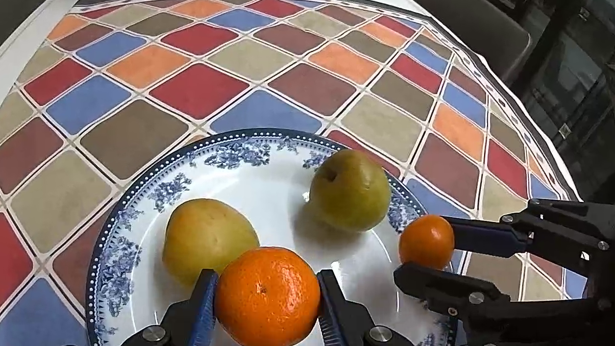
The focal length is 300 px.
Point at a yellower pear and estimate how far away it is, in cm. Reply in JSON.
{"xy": [207, 236], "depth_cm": 12.8}
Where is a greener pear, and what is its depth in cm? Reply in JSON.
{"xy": [351, 189], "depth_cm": 15.6}
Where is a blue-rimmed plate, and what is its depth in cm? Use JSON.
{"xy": [109, 280], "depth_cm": 14.2}
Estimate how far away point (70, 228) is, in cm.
16.7
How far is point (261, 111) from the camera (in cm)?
24.3
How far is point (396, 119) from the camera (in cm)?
26.4
